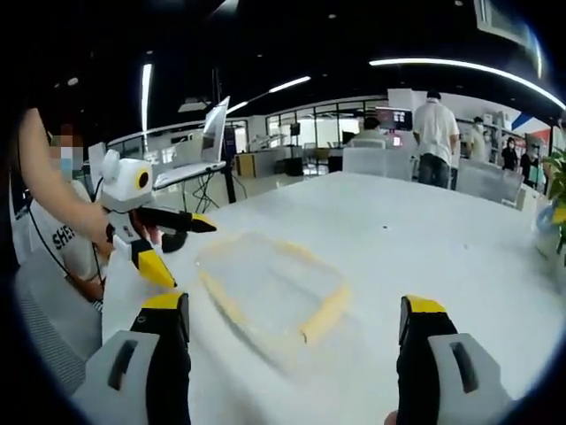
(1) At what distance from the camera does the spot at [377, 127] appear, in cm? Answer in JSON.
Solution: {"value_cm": 214.1}
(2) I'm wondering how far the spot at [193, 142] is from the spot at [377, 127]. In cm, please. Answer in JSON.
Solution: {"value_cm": 470.8}
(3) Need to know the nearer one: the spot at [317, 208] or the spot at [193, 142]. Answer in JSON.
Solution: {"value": "spot at [317, 208]"}
